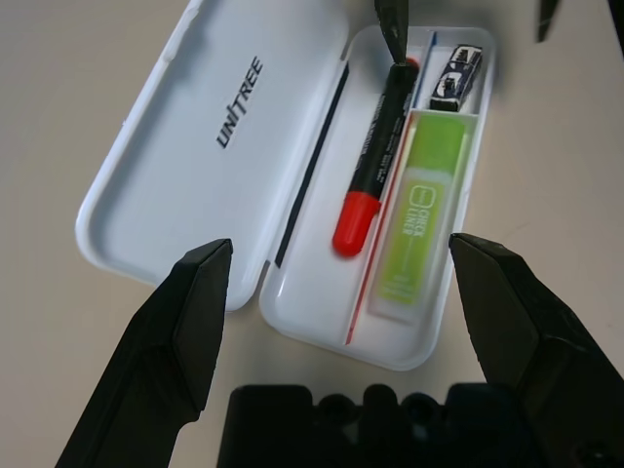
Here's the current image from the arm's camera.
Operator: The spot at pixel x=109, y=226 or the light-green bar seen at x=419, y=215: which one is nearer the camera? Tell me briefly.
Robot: The spot at pixel x=109, y=226, by the look of it.
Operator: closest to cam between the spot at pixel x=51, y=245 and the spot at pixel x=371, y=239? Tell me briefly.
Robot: The spot at pixel x=371, y=239, I think.
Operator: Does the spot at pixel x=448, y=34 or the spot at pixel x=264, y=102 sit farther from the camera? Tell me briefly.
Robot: I think the spot at pixel x=448, y=34.
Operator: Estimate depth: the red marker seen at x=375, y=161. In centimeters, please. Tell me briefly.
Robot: The depth is 20.5 cm.
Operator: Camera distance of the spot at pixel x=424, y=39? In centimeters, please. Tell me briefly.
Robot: Roughly 24.5 cm.
